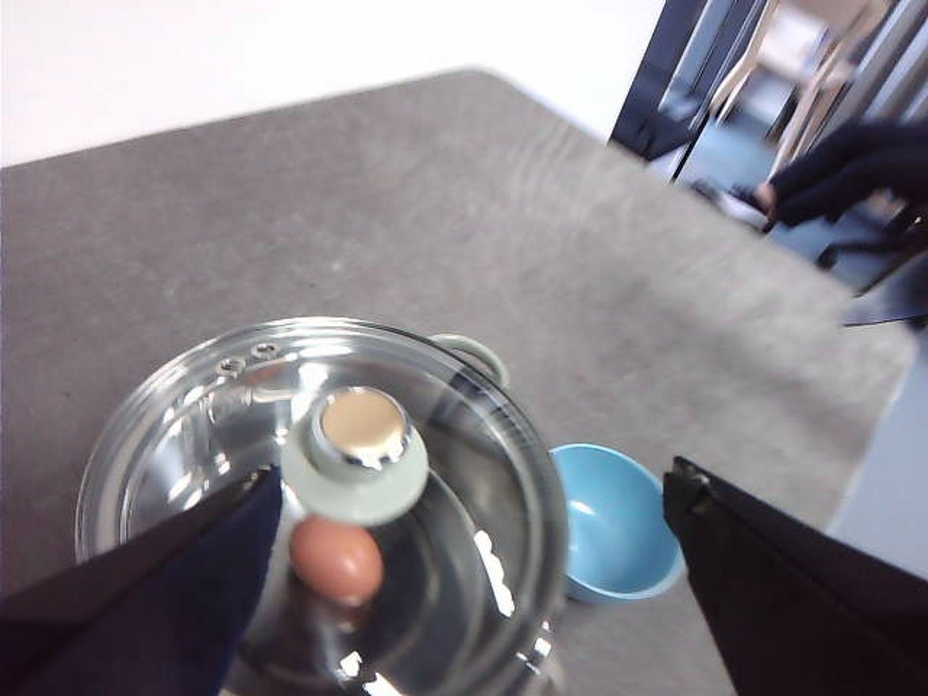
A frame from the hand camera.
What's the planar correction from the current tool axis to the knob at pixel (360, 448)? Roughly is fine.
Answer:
left 52 mm / down 76 mm
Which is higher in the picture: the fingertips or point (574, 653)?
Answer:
the fingertips
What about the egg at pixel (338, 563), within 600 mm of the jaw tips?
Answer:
yes
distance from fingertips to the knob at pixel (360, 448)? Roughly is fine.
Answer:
roughly 177 mm
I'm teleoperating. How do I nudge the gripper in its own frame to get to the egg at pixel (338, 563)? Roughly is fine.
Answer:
left 77 mm / down 172 mm / forward 192 mm
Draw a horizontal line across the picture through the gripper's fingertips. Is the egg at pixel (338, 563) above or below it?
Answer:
below
